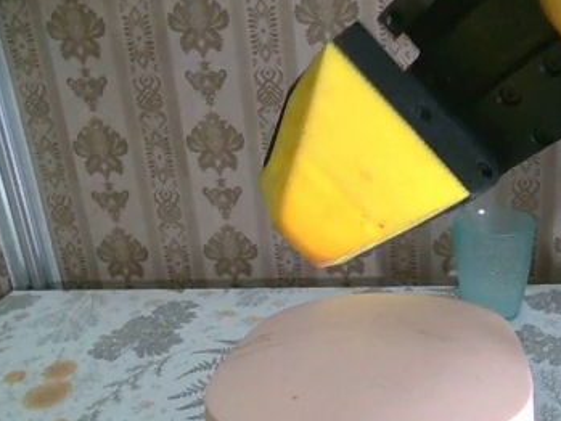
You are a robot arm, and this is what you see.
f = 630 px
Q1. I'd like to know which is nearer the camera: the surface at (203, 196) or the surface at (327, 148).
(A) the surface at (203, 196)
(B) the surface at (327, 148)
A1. (B) the surface at (327, 148)

